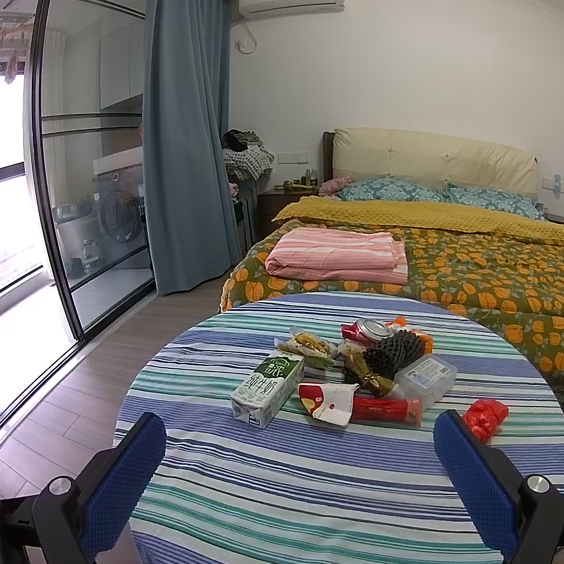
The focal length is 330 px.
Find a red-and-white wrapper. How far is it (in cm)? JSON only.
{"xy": [330, 402], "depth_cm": 40.6}
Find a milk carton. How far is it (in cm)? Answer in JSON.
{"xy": [269, 390], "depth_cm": 40.8}
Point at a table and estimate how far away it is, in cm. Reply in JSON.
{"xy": [333, 504], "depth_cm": 29.8}
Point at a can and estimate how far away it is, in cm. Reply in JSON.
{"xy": [371, 329], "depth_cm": 50.4}
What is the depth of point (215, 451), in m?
0.363
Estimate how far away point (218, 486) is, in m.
0.318
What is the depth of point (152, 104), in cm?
139.3
